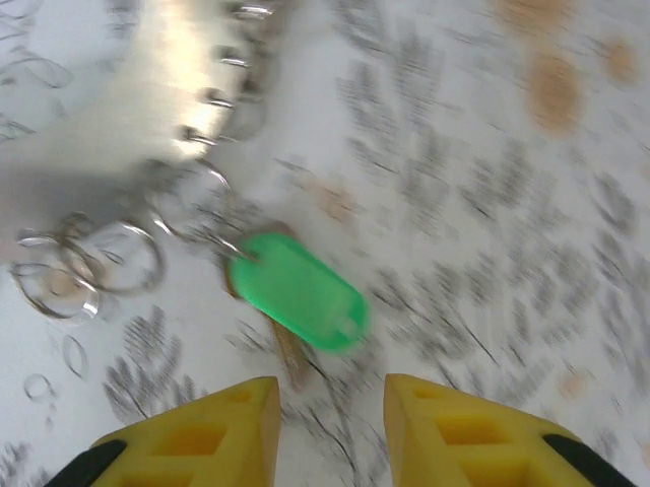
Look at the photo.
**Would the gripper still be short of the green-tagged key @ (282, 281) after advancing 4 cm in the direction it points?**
No

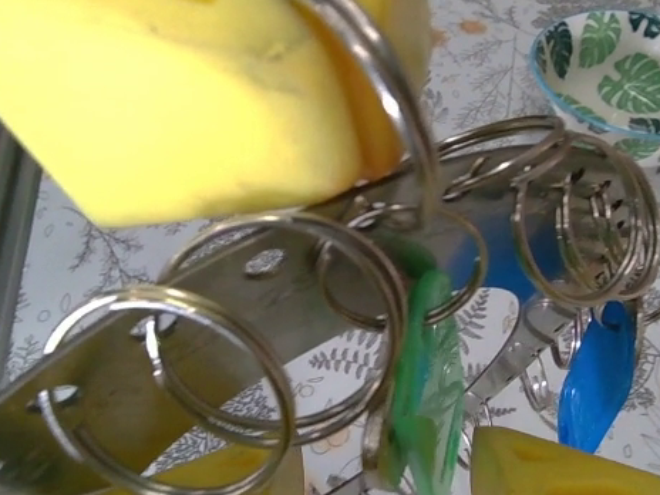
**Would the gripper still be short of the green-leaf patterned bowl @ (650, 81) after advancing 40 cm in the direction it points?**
No

